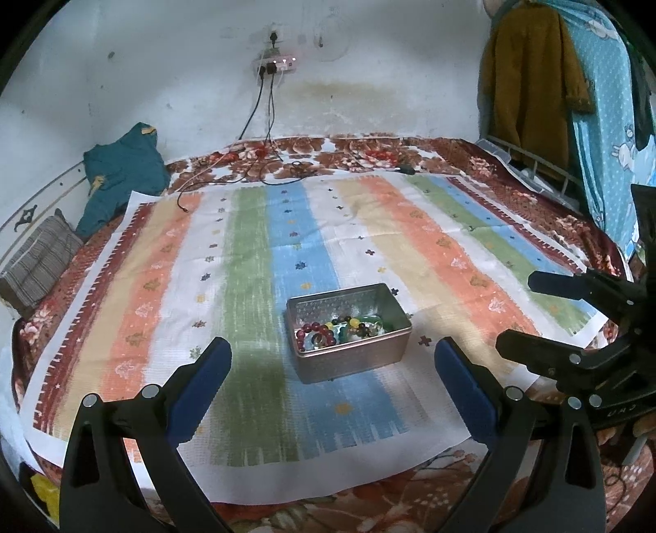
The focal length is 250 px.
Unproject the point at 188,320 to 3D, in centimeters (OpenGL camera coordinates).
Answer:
(-23.8, -8.1, -36.2)

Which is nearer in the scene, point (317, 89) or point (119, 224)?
point (119, 224)

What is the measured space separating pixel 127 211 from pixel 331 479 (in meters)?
0.96

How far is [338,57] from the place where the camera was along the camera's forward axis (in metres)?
0.84

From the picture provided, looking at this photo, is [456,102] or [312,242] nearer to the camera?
[312,242]

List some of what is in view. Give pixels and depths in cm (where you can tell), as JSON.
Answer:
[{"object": "open metal tin", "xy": [357, 357], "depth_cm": 28.8}, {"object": "floral blanket", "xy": [369, 150], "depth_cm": 102.5}, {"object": "striped cloth", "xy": [431, 254], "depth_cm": 51.8}, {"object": "grey pillow", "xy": [39, 260]}, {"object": "teal garment", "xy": [123, 172]}, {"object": "wall socket", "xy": [279, 62], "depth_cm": 77.3}]

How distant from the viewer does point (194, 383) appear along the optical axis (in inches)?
3.01

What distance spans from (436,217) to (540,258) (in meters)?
0.33

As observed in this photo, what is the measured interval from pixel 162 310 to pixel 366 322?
35.6 centimetres

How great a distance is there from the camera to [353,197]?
0.73 m

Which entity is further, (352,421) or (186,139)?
(186,139)

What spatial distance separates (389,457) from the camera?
20.4 cm

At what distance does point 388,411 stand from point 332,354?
0.10 m

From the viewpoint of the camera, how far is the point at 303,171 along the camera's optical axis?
901 millimetres

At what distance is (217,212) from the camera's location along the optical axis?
2.143 ft

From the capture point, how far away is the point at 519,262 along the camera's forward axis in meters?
0.50

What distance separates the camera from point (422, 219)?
0.64 metres

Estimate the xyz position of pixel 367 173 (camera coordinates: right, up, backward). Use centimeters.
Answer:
(13.2, 37.0, -90.5)
